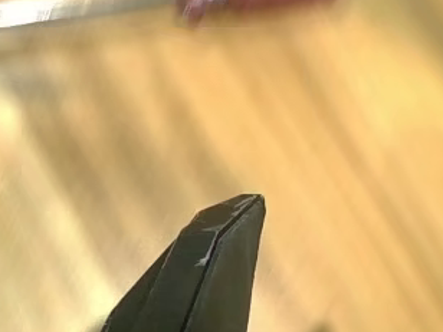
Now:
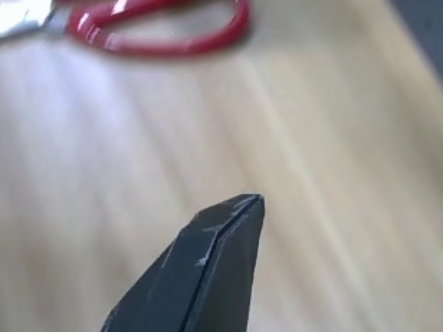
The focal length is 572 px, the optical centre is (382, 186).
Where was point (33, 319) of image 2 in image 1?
[118, 143]
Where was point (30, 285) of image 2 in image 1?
[109, 113]
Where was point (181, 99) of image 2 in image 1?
out of view
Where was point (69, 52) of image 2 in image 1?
out of view
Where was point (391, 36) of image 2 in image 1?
out of view
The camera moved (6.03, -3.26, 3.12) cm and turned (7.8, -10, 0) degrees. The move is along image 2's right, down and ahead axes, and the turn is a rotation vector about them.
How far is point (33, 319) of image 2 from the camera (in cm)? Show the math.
Same point in image 1: (118, 143)
Lens distortion: small
With the camera's turn undone = (118, 143) rotated by (-7.8, 10, 0) degrees = (231, 221)
Shift in x = 231 - 33 = 198 px
Pixels from centre = 231 - 382 = -151 px
Depth = (focal length · move right - pixels from centre · move ahead) / shift = (572 · 6.03 - (-151) · 3.12) / 198 = (3449.16 - (-471.12)) / 198 = 3920.28 / 198 = 19.8 cm
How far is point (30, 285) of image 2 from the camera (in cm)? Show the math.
Same point in image 1: (109, 113)
Lens distortion: small
With the camera's turn undone = (109, 113) rotated by (-7.8, 10, 0) degrees = (225, 194)
Shift in x = 225 - 30 = 195 px
Pixels from centre = 225 - 382 = -157 px
Depth = (focal length · move right - pixels from centre · move ahead) / shift = (572 · 6.03 - (-157) · 3.12) / 195 = (3449.16 - (-489.84)) / 195 = 3939 / 195 = 20.2 cm
